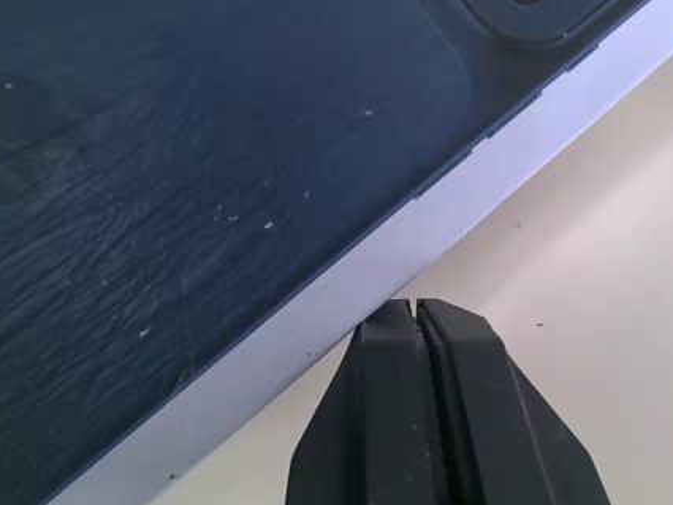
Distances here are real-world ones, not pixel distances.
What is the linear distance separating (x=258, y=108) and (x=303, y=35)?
1.4cm

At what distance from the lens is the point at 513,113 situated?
0.09 m

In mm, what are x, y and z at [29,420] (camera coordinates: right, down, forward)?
(-41, 23, 84)

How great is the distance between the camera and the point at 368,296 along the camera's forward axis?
8.8 centimetres

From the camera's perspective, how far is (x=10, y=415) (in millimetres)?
84

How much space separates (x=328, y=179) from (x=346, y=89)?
1.5cm

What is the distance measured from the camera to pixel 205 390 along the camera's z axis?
8.6 cm

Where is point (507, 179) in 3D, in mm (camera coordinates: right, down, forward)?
(25, -11, 92)

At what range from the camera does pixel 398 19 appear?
0.315ft

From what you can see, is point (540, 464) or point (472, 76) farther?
point (472, 76)

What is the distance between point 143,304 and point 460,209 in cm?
4.8

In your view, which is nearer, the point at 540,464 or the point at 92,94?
the point at 540,464

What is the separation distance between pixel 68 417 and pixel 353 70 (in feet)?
0.21

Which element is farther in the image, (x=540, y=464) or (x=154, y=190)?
(x=154, y=190)

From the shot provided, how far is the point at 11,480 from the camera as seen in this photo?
3.21 inches

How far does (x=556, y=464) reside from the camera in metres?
0.06

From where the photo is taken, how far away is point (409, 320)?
3.48 inches

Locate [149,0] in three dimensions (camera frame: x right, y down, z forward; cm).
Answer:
(-2.7, -3.7, 9.3)

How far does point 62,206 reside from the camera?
0.294 feet

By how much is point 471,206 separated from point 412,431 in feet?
0.13
